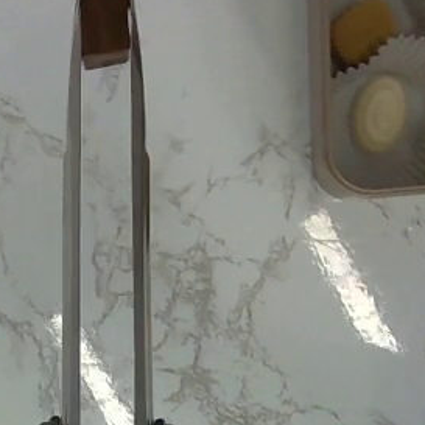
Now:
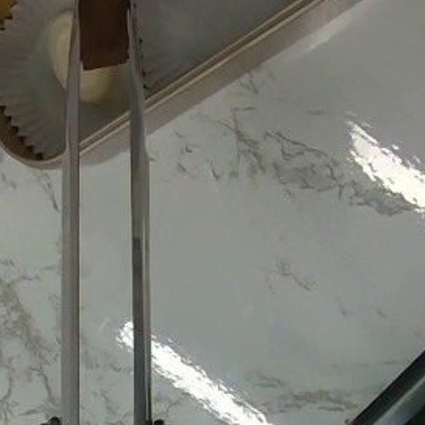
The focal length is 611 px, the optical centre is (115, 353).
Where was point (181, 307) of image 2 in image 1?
[347, 338]
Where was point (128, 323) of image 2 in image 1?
[297, 332]
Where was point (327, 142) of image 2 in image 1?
out of view
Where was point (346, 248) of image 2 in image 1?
out of view
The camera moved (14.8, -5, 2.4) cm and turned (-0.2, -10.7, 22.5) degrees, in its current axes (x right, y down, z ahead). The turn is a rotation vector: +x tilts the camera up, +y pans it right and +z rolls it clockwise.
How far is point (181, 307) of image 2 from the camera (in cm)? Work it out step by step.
Match in image 1: (347, 338)
Lens distortion: small
Corrected for the turn = (347, 338) rotated by (0.2, 10.7, -22.5) degrees = (459, 215)
Shift in x = 459 - 181 = 278 px
Pixels from centre = 459 - 115 = 344 px
Depth = (focal length * move right - pixels from centre * move ahead) / shift = (611 * 14.8 - 344 * 2.4) / 278 = (9042.8 - 825.6) / 278 = 8217.2 / 278 = 29.6 cm
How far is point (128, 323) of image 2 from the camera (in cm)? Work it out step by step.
Match in image 1: (297, 332)
Lens distortion: small
Corrected for the turn = (297, 332) rotated by (0.2, 10.7, -22.5) degrees = (402, 232)
Shift in x = 402 - 128 = 274 px
Pixels from centre = 402 - 115 = 287 px
Depth = (focal length * move right - pixels from centre * move ahead) / shift = (611 * 14.8 - 287 * 2.4) / 274 = (9042.8 - 688.8) / 274 = 8354 / 274 = 30.5 cm
